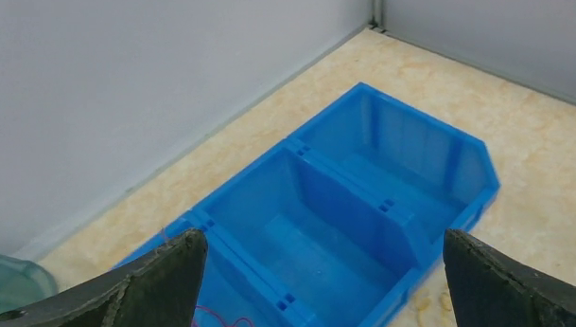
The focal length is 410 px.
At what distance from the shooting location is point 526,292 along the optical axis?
3.19 inches

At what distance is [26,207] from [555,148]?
2.605 ft

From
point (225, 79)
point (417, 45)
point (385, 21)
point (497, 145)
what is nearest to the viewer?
point (497, 145)

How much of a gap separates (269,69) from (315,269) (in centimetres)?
43.4

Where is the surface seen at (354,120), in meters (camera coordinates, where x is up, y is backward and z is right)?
(0.064, -0.615, 0.101)

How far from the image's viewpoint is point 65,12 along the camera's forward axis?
542 millimetres

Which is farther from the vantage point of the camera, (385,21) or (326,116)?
(385,21)

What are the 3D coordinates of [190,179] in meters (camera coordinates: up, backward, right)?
(-0.027, -0.684, -0.158)

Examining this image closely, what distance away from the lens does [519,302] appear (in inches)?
3.27

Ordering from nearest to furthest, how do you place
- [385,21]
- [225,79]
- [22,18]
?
[22,18], [225,79], [385,21]

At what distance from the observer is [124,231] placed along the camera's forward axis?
0.634 metres

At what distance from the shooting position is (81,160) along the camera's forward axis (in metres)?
0.642

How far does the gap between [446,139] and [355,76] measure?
1.071 ft

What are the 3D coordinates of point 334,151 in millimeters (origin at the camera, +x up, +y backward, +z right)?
(18, -618, 71)

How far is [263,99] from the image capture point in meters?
0.799

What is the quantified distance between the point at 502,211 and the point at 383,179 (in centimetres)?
17.3

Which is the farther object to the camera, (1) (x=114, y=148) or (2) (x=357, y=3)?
(2) (x=357, y=3)

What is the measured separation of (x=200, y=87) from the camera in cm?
72.7

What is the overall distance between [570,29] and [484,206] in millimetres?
390

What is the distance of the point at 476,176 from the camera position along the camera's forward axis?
0.511 m

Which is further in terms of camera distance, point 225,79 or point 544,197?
point 225,79

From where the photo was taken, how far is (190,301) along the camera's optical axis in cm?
13.2

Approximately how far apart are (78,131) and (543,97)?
2.456 feet
